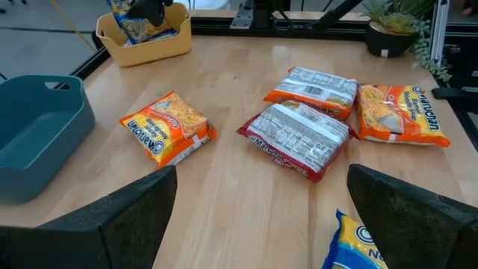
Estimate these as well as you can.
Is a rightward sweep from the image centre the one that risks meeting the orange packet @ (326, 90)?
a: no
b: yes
b: yes
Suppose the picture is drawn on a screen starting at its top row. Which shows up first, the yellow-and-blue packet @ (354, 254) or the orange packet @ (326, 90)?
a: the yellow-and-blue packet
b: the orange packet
b: the orange packet
